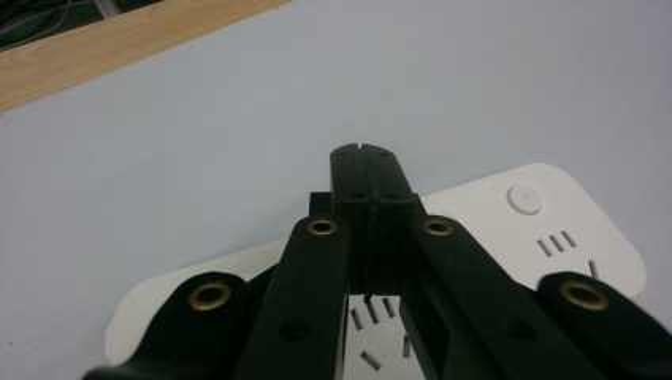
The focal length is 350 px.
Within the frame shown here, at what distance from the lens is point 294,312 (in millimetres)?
56

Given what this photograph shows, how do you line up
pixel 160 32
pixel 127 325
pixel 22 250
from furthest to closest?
pixel 160 32, pixel 22 250, pixel 127 325

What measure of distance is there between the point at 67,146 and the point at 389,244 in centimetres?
21.3

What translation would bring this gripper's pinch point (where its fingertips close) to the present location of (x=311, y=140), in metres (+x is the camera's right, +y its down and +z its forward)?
(-0.020, -0.026, 0.103)

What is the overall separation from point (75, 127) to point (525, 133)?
0.284m

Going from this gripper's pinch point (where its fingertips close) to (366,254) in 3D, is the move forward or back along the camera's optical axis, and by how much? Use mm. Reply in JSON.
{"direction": "back", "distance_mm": 23}

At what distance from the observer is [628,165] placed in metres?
0.210

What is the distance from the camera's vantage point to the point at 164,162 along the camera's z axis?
0.198 metres

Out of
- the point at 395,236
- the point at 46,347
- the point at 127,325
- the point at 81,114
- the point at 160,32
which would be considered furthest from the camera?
the point at 160,32

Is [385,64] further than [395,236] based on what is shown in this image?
Yes

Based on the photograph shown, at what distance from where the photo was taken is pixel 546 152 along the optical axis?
8.38 inches

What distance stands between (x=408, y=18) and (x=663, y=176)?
211 millimetres

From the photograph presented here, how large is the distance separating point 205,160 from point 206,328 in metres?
0.159

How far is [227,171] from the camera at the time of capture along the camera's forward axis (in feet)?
0.642

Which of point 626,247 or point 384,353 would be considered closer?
point 384,353

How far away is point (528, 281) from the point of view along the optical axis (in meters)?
0.135

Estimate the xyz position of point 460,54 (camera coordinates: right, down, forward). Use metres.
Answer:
(0.096, -0.105, 0.264)

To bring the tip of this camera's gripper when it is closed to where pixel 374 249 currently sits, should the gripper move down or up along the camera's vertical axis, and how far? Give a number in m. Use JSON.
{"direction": "down", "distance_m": 0.019}

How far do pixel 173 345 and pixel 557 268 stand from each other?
14.4 cm

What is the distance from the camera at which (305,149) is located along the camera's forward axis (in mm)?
206

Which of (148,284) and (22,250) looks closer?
(148,284)

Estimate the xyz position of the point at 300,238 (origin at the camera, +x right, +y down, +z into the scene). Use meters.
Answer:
(-0.008, 0.010, 0.073)

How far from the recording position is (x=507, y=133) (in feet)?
0.723

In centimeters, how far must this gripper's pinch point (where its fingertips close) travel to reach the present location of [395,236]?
3.1

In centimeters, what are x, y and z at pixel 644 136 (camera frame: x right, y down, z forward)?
(20.2, -3.5, 22.4)

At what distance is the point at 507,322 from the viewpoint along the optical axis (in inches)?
2.08

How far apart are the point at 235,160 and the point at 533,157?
0.591ft
